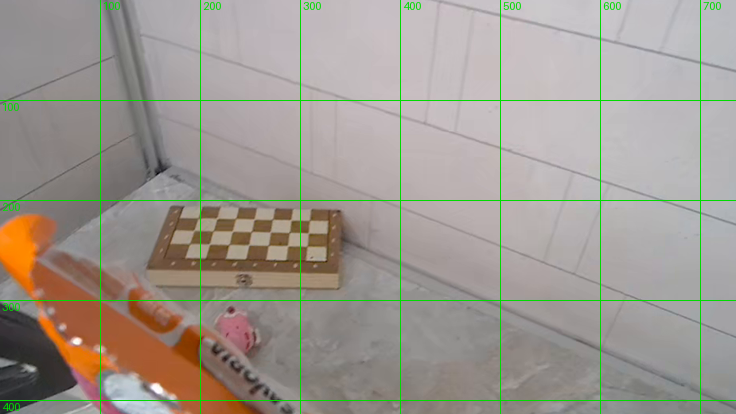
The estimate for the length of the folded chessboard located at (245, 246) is 0.238 m.
